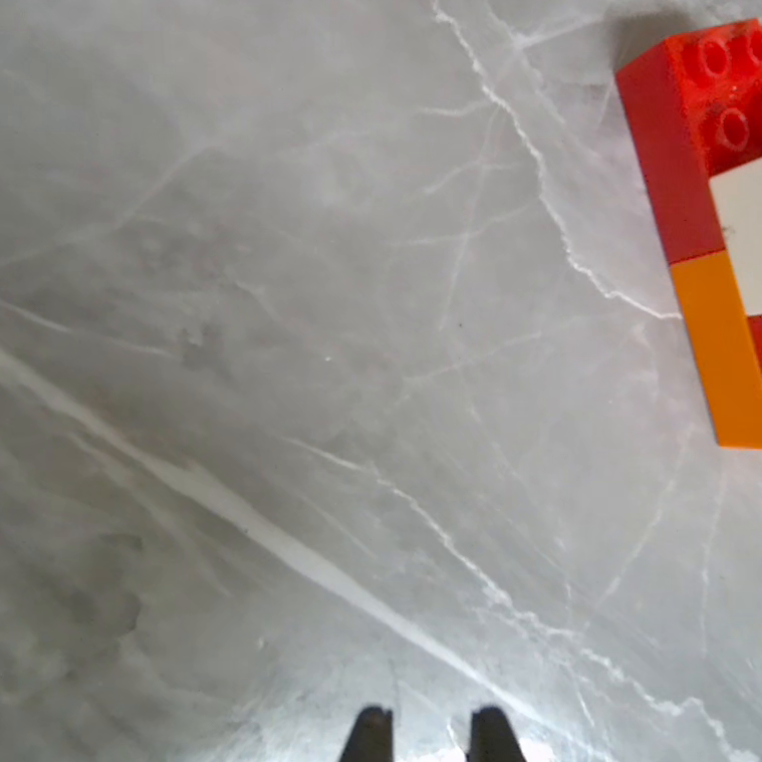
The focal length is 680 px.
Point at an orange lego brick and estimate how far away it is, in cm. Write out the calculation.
Position in the image: (703, 278)
Opposite edges: (698, 257), (751, 448)
Size in pixels = sqrt((751 - 698)**2 + (448 - 257)**2) = 198 px
Physical size ~ 4.7 cm
Distance from the camera = focal length * physical size / size in pixels = 680 * 4.7 / 198 = 16.1 cm
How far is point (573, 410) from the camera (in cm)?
16.3
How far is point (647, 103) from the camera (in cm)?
16.8
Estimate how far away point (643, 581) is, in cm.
16.9
